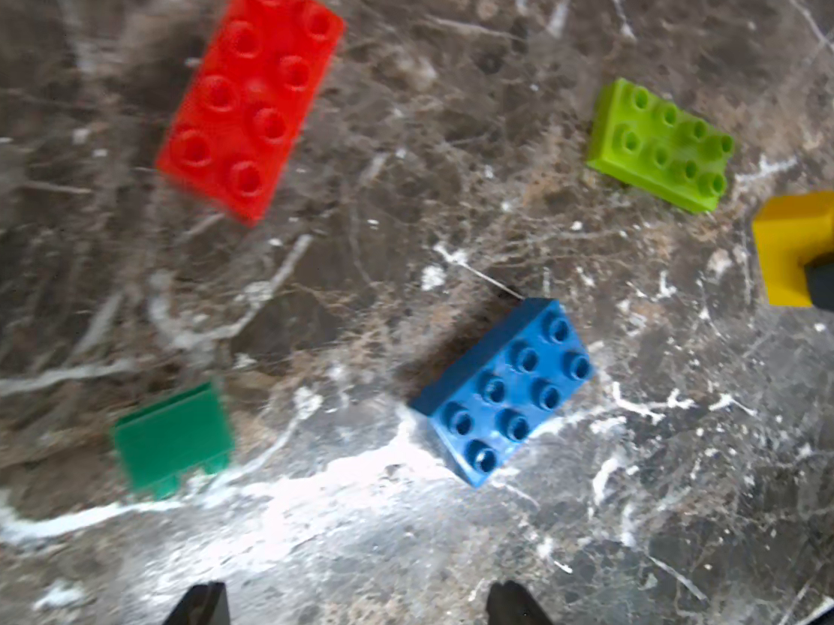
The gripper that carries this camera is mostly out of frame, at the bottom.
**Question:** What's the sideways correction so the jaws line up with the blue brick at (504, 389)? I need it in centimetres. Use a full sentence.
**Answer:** The left/right displacement of the blue brick at (504, 389) relative to the tool tip is 5.1 cm to the right.

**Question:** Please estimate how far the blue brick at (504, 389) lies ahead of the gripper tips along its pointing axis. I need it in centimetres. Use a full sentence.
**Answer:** The axial distance from the jaws to the blue brick at (504, 389) is 8.4 cm.

